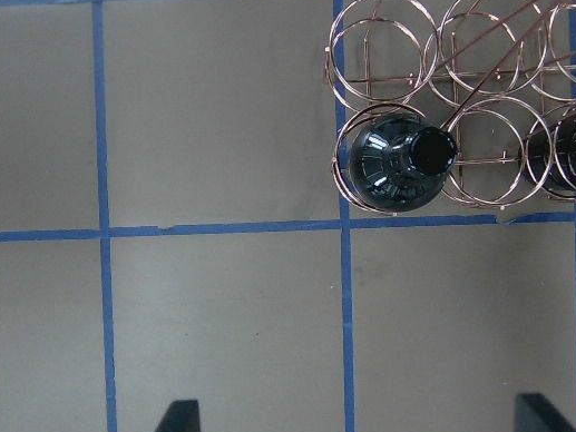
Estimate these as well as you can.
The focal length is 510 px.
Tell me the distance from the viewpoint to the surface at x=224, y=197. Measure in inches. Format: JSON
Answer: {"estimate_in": 20.7}
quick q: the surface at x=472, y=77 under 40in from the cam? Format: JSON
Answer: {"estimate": true}
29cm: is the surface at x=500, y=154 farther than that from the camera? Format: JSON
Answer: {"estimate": true}
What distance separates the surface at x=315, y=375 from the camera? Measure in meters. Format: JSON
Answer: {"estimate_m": 0.526}
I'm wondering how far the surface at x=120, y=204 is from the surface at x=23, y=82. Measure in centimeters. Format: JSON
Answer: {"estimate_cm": 15.7}
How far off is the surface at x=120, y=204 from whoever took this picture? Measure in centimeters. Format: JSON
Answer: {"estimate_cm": 53.4}
